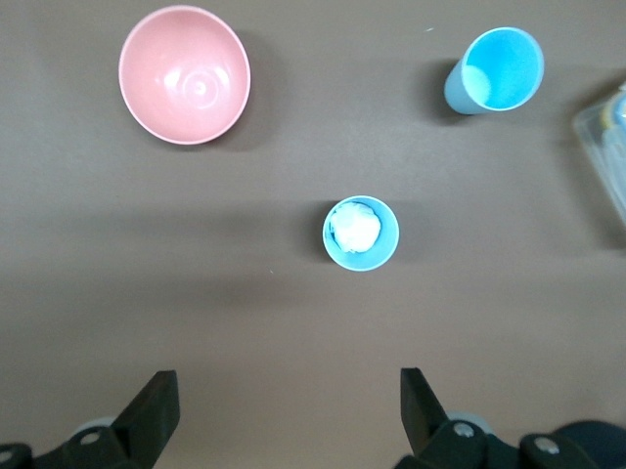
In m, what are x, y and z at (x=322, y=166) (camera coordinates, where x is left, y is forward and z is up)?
(-0.008, 0.449, 0.082)

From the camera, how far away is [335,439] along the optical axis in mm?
500

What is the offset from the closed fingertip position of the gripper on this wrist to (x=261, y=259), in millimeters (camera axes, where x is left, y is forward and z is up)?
(55, 301, 31)

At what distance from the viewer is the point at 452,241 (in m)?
0.46

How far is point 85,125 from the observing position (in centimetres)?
44.1

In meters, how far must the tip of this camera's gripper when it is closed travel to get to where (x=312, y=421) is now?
0.38

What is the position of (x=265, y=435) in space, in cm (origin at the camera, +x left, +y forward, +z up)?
(6.6, 49.9, -26.5)

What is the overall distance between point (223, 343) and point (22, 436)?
0.987 ft

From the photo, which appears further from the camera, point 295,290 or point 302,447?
point 302,447

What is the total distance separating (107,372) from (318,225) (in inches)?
13.16

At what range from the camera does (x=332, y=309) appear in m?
0.47

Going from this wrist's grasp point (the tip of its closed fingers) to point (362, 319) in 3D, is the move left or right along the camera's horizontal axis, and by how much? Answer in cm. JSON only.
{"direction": "right", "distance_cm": 7.0}

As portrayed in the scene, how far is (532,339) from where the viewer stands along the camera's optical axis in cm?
48.0

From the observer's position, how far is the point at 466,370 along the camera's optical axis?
48.6cm

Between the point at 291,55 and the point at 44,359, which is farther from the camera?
the point at 44,359

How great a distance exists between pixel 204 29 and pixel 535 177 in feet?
1.34

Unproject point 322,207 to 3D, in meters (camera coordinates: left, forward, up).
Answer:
(-0.009, 0.456, 0.034)

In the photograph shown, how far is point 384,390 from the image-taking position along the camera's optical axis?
490 millimetres

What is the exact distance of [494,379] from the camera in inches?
19.19

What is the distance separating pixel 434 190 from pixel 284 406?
336 mm

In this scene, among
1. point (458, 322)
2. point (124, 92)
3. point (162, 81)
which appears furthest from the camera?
point (458, 322)

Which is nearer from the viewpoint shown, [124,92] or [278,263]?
[124,92]

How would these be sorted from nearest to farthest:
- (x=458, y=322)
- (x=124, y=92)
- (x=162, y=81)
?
(x=124, y=92) → (x=162, y=81) → (x=458, y=322)

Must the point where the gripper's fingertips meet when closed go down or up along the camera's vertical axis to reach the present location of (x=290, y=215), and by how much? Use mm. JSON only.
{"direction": "up", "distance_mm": 85}

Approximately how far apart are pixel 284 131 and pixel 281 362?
0.946 feet

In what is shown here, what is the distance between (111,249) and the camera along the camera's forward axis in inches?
18.21

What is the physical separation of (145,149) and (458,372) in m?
0.48
